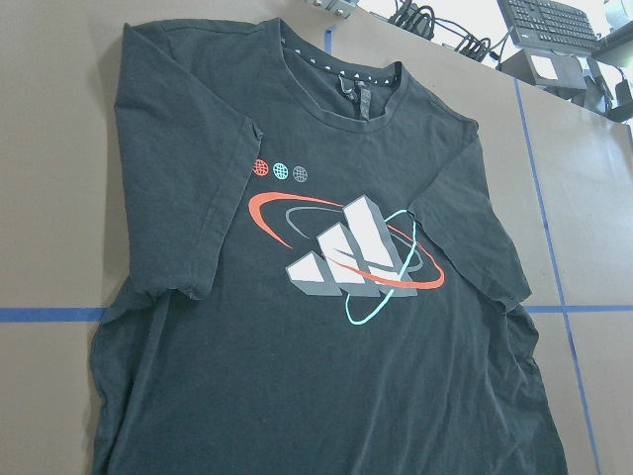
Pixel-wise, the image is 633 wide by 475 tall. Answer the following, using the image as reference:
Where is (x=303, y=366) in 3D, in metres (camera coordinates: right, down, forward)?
(-0.013, 0.117, 0.425)

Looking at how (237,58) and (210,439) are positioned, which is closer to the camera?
(210,439)

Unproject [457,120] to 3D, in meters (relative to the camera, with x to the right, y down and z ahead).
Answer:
(0.201, -0.172, 0.660)

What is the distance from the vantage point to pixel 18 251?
329 mm

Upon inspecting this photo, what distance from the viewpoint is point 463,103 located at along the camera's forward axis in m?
0.69

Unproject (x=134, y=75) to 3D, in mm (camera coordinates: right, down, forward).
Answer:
(-158, -142, 396)

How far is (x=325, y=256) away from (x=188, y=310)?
154 millimetres

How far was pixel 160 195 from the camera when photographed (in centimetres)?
38.6

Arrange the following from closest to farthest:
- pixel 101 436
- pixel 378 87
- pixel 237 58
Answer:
pixel 101 436
pixel 237 58
pixel 378 87

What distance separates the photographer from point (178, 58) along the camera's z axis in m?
0.44

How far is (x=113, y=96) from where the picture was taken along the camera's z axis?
40.1 cm

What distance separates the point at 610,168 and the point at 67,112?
956 mm

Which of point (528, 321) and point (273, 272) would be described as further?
point (528, 321)

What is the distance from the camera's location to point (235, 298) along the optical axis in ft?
1.34

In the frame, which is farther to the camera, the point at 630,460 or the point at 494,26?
the point at 494,26

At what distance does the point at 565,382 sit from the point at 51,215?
2.167 ft

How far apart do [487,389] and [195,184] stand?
1.320 ft

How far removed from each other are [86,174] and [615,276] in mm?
841

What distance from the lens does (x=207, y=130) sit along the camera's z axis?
43.3cm

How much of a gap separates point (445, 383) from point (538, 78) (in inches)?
28.28

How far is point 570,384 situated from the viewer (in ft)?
2.12

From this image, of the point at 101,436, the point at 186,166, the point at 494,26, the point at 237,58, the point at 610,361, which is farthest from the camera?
the point at 494,26

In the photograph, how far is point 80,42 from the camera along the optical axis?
1.301ft
